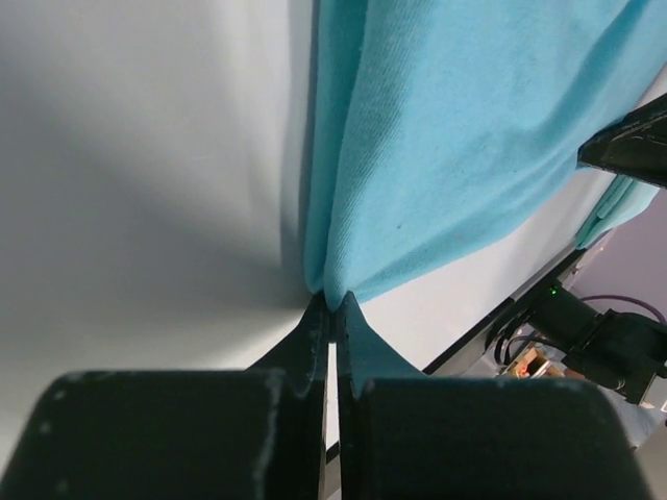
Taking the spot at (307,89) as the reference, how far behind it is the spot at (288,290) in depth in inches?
It's 1.7 inches farther away.

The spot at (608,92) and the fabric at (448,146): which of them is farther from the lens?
The spot at (608,92) is further away.

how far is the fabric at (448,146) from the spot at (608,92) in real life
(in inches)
It's about 4.9 inches.

